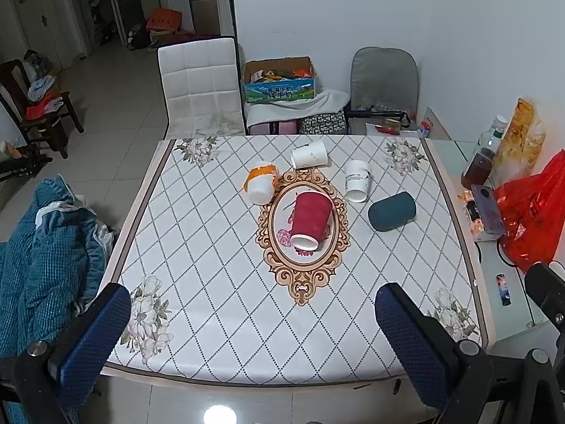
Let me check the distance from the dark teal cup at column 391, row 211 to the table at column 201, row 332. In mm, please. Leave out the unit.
476
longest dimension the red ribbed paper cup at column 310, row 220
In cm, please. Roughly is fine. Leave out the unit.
13
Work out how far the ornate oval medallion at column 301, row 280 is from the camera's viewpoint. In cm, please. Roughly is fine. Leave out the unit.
59
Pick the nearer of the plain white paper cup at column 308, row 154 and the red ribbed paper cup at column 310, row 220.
red ribbed paper cup
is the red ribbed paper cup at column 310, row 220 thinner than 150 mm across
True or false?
true
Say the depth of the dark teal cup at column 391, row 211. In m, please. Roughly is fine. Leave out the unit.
0.61
